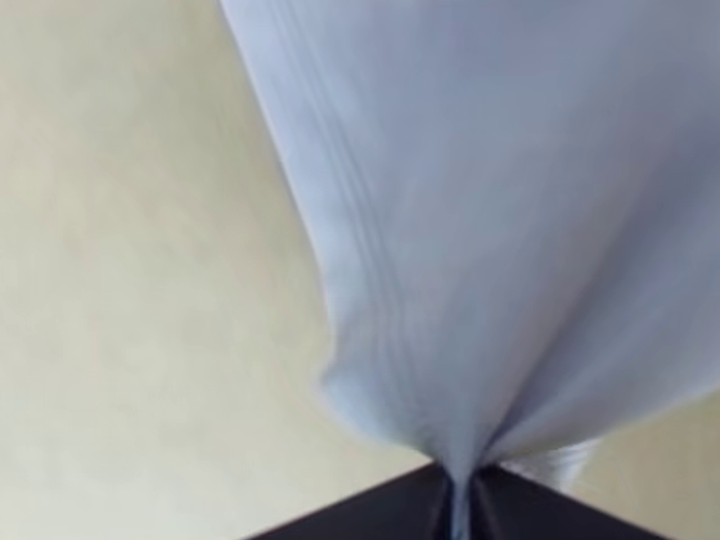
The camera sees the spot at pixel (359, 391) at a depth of 164 mm.
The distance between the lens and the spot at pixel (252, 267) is 165 mm.
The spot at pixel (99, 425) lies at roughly 167 mm from the camera.
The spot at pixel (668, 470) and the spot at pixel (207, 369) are 137 mm apart.
